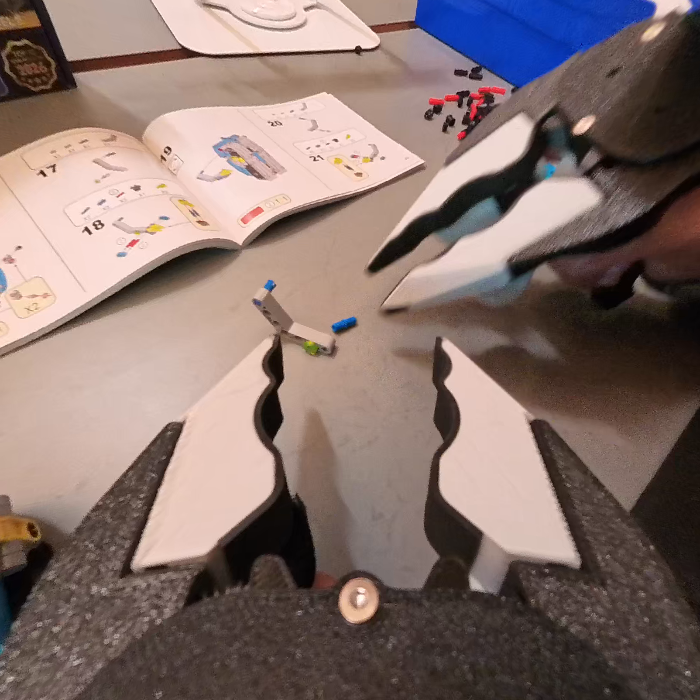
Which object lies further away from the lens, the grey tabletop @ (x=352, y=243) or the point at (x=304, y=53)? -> It would be the point at (x=304, y=53).
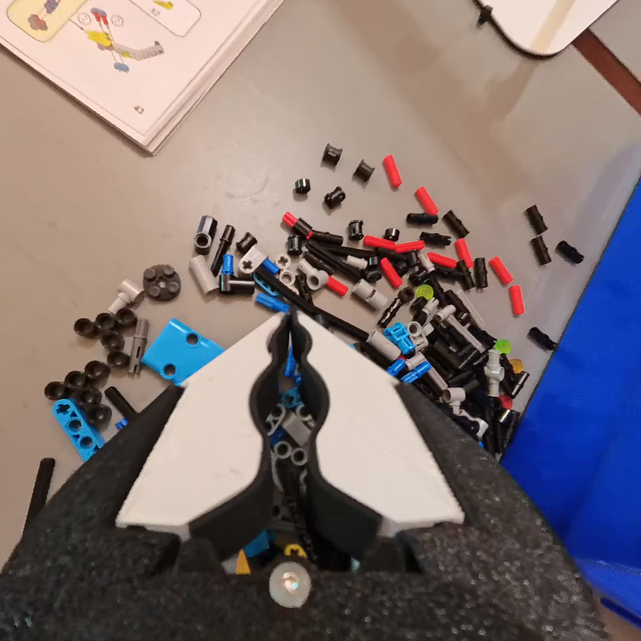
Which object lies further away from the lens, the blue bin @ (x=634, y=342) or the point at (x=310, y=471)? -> It would be the blue bin @ (x=634, y=342).
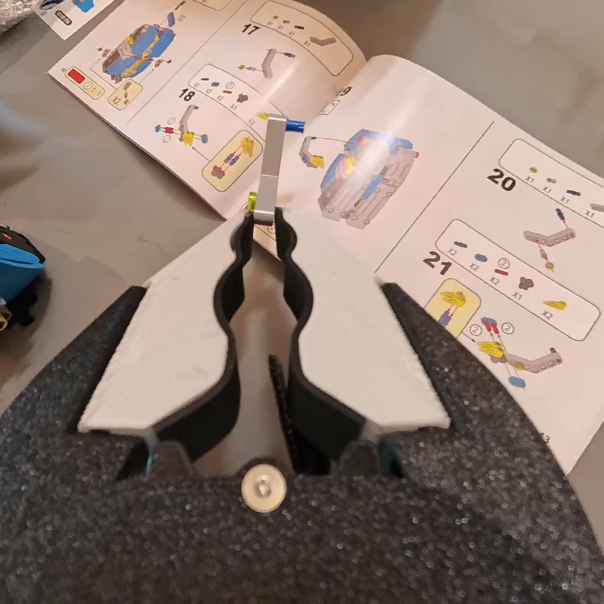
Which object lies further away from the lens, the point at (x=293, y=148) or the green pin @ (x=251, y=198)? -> It would be the point at (x=293, y=148).
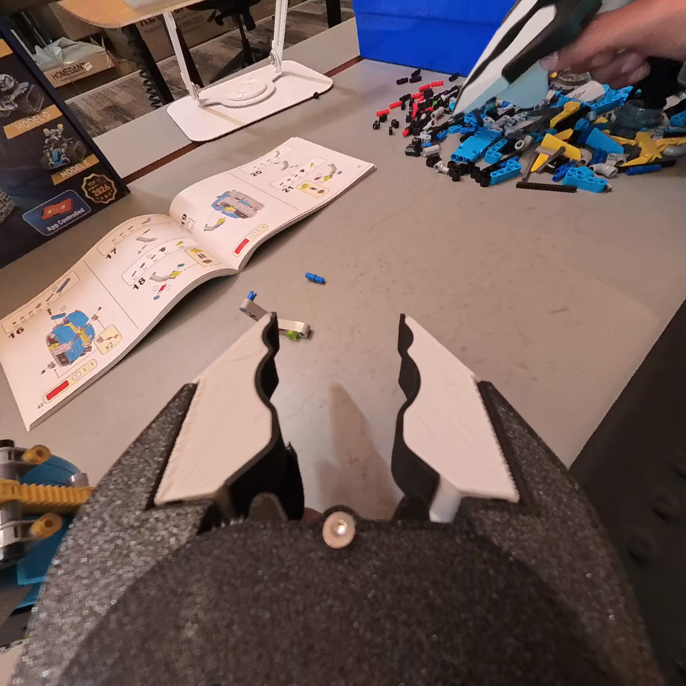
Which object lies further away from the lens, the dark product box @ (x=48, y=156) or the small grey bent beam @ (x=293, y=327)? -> It would be the dark product box.
